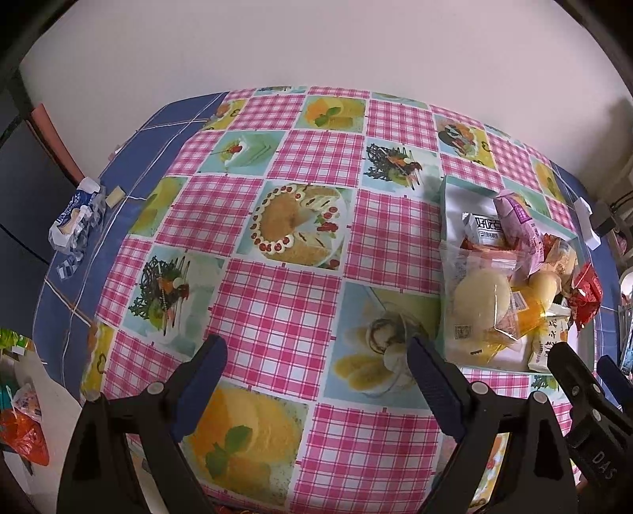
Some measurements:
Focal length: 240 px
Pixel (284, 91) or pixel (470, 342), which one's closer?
pixel (470, 342)
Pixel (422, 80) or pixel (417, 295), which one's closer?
pixel (417, 295)
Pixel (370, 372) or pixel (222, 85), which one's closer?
pixel (370, 372)
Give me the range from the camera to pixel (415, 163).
312 mm
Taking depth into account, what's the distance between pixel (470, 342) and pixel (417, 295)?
75 mm
